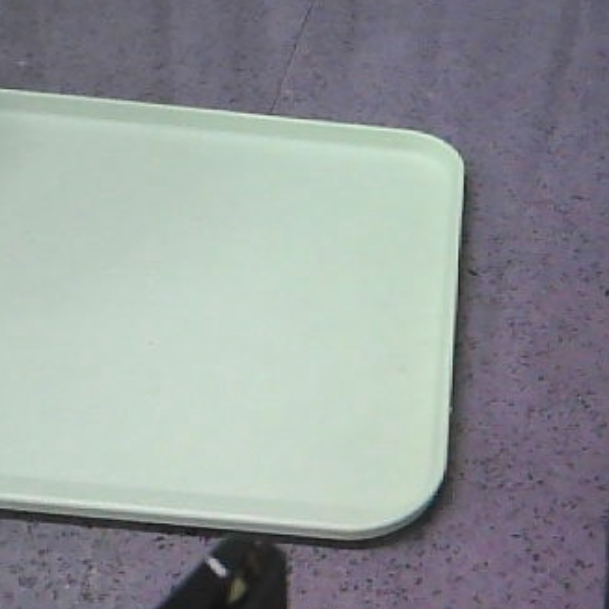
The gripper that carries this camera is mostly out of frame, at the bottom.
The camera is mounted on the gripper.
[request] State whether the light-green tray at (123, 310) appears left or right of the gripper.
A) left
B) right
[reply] A
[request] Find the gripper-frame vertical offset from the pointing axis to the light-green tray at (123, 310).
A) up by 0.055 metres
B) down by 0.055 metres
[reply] B
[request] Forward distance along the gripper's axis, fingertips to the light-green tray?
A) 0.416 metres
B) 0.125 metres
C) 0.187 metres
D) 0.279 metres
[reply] D
